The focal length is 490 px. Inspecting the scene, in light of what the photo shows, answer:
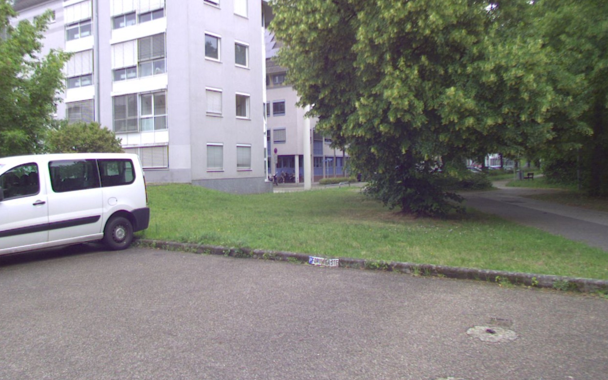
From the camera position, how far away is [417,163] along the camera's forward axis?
13985 millimetres

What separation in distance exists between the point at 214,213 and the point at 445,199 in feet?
23.1

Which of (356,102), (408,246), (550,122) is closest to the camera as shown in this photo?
(408,246)

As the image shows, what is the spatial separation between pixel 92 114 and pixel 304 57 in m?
24.3

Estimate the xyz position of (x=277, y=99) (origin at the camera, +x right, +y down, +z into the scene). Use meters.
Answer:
(-3.04, -9.80, 53.99)

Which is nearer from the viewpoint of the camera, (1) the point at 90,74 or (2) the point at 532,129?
(2) the point at 532,129

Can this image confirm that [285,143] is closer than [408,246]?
No

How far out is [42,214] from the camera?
7975mm

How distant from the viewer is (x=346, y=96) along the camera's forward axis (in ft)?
42.4

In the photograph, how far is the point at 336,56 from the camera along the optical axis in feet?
42.3

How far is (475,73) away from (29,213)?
32.5 ft

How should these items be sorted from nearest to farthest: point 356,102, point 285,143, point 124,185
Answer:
point 124,185 < point 356,102 < point 285,143

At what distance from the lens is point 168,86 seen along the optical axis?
1016 inches

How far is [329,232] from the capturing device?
10784 millimetres

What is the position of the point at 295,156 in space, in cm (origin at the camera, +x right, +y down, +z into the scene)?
(-107, -351, 5341)

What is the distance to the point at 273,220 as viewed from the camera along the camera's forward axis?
13.8 metres

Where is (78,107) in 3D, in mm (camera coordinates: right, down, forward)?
(-14256, -5042, 28972)

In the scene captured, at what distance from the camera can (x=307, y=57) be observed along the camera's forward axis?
12687 millimetres

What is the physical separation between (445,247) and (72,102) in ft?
89.9

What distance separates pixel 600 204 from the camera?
17601 mm

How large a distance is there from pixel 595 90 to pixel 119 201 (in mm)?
13946

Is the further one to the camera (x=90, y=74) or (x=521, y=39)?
(x=90, y=74)

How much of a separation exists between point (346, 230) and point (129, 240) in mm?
4777
